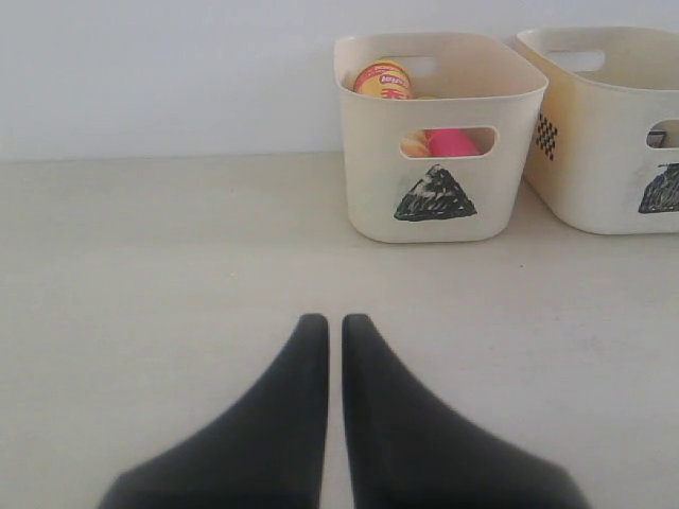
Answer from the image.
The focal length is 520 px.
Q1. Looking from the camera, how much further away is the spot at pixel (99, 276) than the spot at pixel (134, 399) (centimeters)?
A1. ~11.5 centimeters

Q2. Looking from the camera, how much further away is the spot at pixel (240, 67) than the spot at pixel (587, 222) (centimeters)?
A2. ~12.8 centimeters

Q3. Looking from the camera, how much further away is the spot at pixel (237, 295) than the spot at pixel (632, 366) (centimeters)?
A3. ~7.0 centimeters

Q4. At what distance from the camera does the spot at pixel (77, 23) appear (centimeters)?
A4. ~58.6 centimeters

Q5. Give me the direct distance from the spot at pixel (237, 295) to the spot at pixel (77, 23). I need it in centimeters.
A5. ~38.1 centimeters

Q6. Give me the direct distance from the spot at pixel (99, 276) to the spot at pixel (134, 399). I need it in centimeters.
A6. ~15.4 centimeters

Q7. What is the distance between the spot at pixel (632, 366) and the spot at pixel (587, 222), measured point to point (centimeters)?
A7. ~16.9 centimeters

